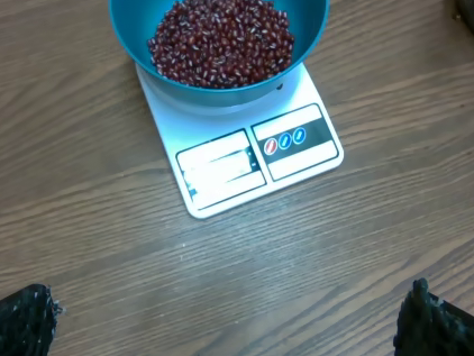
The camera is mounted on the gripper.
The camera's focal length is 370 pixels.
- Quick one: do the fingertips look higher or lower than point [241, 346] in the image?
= Higher.
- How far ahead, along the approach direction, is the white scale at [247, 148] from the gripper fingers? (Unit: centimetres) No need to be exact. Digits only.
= 24
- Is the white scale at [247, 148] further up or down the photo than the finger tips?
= Up.
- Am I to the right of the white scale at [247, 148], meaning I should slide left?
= No.
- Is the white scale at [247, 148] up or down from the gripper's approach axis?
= down
